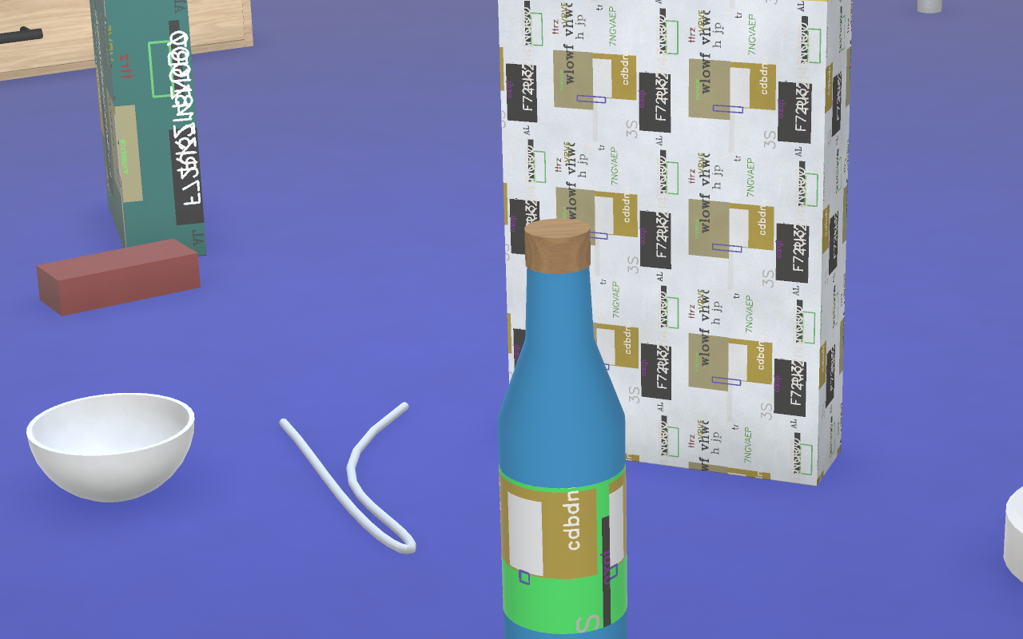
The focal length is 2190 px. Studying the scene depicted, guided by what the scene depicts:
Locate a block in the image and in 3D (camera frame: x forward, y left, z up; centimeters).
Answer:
(117, 276), at (162.3, 29.2, 3.2)

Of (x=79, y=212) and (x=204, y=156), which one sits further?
(x=204, y=156)

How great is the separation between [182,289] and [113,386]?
0.199m

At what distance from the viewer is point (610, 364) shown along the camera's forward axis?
130.9 cm

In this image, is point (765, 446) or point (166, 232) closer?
point (765, 446)

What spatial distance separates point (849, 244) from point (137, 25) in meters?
0.577

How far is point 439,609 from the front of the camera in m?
1.148

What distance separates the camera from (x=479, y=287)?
1643mm

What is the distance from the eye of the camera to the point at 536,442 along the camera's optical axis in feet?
3.288

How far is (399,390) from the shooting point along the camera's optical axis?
1.446m

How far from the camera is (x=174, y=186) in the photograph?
171.2cm

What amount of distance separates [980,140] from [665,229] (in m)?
0.817

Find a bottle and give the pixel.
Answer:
(562, 457)

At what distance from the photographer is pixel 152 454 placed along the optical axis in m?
1.260

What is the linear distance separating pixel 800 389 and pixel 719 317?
0.062 meters

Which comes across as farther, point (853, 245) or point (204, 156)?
point (204, 156)

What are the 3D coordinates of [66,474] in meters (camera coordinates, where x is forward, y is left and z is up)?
(1.260, 0.256, -0.089)

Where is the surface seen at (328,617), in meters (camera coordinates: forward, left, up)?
(1.141, 0.095, -0.156)

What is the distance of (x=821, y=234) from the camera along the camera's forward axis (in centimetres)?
123.0
